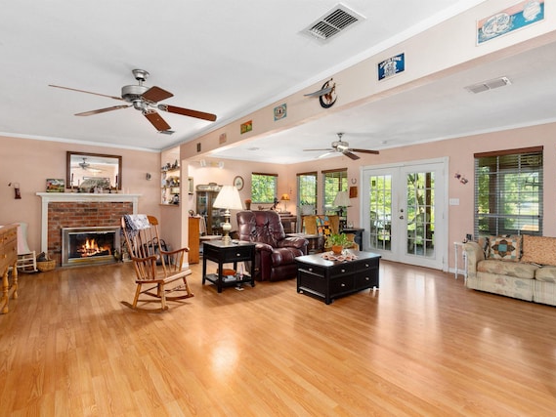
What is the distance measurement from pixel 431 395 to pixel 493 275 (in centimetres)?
289

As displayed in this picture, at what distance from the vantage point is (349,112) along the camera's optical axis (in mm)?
4228

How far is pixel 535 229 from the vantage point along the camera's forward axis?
4677 millimetres

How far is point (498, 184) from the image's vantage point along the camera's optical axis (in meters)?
5.06

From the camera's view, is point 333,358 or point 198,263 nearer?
point 333,358

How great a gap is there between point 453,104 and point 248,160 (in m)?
5.48

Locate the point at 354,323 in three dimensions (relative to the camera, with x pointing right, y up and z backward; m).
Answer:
(0.78, -1.18, -3.26)

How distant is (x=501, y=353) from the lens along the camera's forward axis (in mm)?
2612

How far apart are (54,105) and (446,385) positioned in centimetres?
504

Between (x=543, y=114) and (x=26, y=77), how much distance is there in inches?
242

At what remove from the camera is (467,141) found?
540 cm

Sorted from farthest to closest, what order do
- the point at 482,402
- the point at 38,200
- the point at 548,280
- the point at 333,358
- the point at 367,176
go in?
the point at 367,176, the point at 38,200, the point at 548,280, the point at 333,358, the point at 482,402

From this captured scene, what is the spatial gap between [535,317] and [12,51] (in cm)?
558

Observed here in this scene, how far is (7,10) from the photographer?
6.85ft

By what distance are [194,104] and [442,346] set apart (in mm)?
3637

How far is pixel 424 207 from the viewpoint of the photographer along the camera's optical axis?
6.09m

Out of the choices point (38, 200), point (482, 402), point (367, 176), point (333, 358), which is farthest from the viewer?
point (367, 176)

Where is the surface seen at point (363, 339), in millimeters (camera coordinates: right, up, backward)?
(784, -1192, -2894)

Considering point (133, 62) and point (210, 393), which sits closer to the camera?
point (210, 393)

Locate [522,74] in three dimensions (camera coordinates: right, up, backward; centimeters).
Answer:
(231, 126, -296)

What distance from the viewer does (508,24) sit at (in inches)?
67.2

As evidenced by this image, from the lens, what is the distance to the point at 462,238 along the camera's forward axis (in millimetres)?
5466
